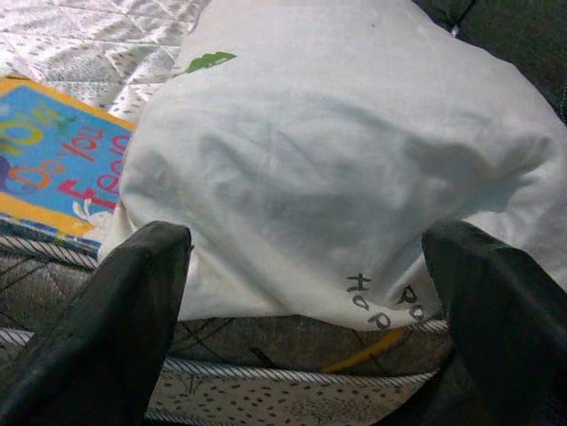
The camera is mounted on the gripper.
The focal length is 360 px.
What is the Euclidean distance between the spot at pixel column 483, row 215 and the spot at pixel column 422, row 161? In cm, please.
6.0 centimetres
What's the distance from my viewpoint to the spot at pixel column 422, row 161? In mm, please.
219 millimetres
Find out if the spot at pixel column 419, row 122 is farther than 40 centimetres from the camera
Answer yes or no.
No
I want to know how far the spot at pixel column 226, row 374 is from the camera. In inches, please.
10.6 inches
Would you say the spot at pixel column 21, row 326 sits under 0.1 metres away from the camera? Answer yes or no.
No
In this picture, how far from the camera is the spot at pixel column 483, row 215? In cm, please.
23.6 centimetres
